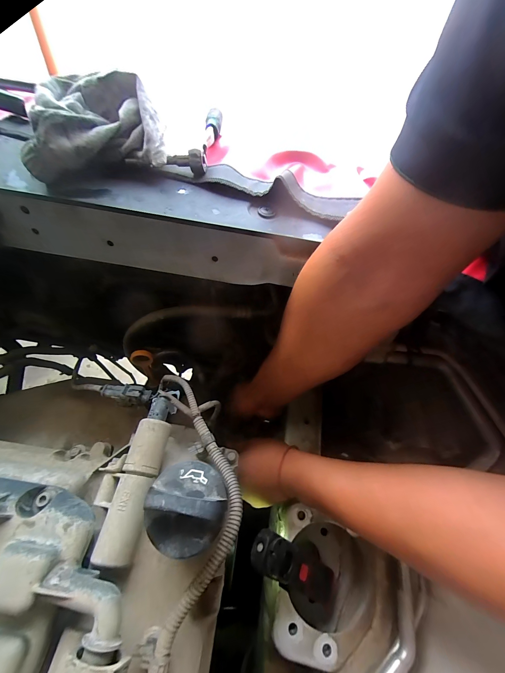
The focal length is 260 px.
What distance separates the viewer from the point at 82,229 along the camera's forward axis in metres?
0.280

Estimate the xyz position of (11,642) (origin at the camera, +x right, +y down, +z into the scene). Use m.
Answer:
(-0.139, 0.177, 0.148)

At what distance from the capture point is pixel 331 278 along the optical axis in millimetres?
205

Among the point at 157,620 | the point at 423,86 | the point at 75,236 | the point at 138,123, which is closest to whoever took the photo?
the point at 423,86

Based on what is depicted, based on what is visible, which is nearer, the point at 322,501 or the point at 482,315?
the point at 482,315

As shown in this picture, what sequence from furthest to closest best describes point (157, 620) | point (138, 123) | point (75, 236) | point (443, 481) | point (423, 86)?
point (75, 236) > point (138, 123) > point (443, 481) > point (157, 620) > point (423, 86)

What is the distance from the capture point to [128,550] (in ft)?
0.621

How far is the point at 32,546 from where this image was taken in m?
0.173

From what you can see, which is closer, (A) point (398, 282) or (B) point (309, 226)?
(A) point (398, 282)

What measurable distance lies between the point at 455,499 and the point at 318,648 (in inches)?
10.51

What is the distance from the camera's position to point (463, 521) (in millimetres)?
183

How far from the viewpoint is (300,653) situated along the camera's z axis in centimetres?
29.2

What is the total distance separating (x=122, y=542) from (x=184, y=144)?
0.487 meters

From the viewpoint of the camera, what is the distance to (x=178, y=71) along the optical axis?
24.3 cm

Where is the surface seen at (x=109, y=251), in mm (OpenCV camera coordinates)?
(-165, -98, 297)

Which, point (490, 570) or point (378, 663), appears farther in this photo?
point (378, 663)

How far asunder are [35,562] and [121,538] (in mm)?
49

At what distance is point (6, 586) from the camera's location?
0.155 metres

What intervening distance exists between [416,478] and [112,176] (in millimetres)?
407

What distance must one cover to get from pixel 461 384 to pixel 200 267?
343 mm

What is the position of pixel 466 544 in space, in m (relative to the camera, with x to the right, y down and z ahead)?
(0.146, 0.142, 0.176)

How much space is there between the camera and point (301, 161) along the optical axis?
0.314m

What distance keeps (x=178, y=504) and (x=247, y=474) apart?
18.4cm
